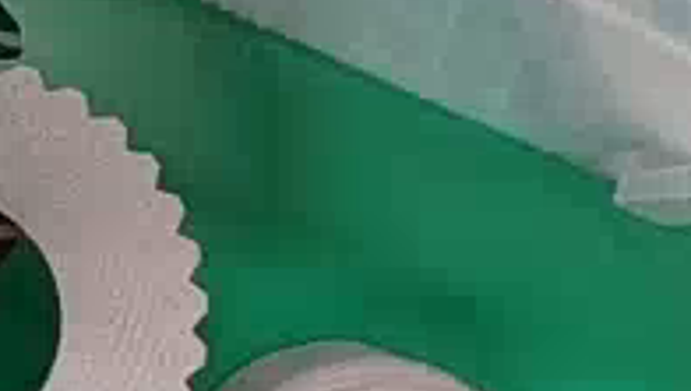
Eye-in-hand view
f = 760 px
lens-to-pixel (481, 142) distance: 26.3 cm
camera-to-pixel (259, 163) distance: 24.0 cm
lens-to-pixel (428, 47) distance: 20.8 cm
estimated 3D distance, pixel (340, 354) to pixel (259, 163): 6.5 cm
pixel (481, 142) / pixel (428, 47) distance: 6.4 cm
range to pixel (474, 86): 22.6 cm
